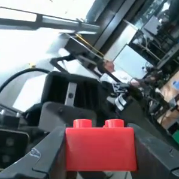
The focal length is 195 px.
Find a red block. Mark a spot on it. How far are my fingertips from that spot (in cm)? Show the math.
Where the fingertips would meet: pixel (100, 134), depth ≈ 10.9 cm
Red block: pixel (100, 148), depth ≈ 9.2 cm
Ahead = object depth − fingertip depth = 9.2 − 10.9 = -1.7 cm
Right of the fingertips ≈ -0.2 cm
Down from the fingertips ≈ 0.4 cm
Distance = √(ahead² + right² + down²) = √((-1.7)² + (-0.2)² + 0.4²) = 1.8 cm
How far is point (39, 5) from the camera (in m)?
2.503
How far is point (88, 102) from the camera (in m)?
0.231
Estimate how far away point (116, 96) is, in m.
0.515
